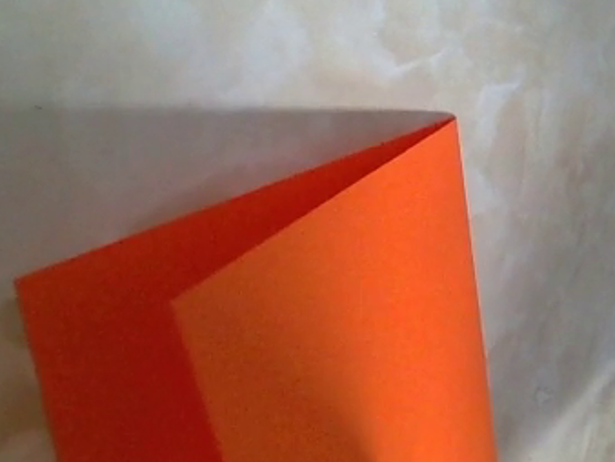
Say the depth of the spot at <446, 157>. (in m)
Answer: 0.14 meters
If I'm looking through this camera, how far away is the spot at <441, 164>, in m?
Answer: 0.13 meters
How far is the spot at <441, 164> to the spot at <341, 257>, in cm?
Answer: 5 centimeters
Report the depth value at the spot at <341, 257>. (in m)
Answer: 0.09 meters
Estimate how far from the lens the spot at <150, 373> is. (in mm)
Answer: 88 millimeters
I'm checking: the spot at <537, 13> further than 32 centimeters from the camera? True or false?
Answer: False
